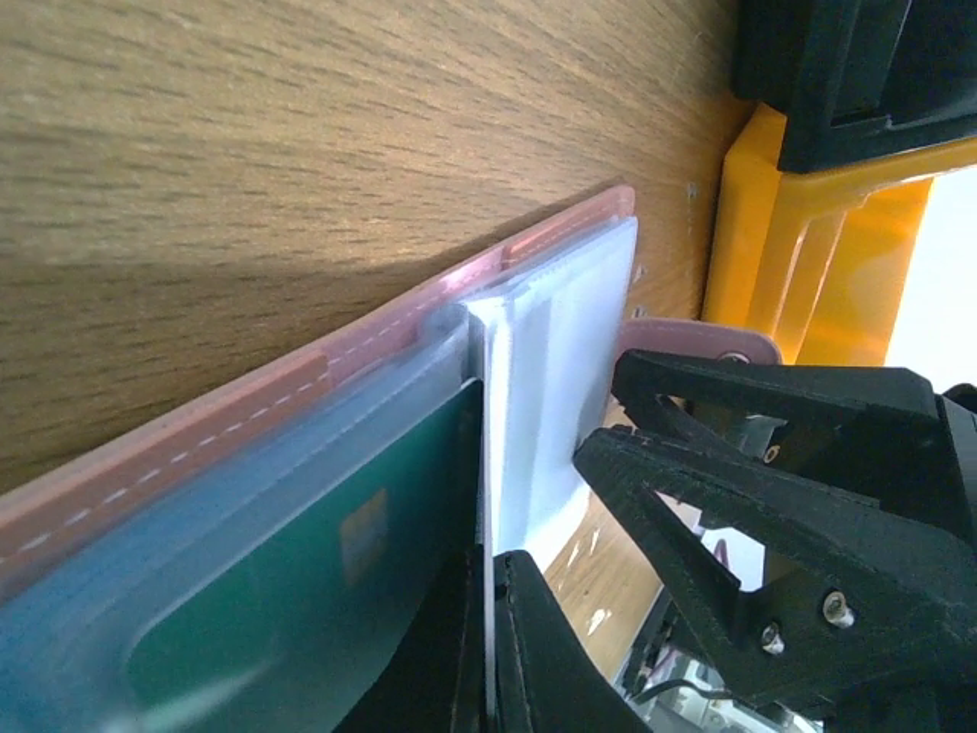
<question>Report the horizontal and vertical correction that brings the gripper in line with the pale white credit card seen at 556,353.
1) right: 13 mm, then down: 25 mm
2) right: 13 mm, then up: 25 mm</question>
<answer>2</answer>
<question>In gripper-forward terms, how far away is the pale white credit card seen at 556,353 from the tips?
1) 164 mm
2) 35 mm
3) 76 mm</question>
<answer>2</answer>
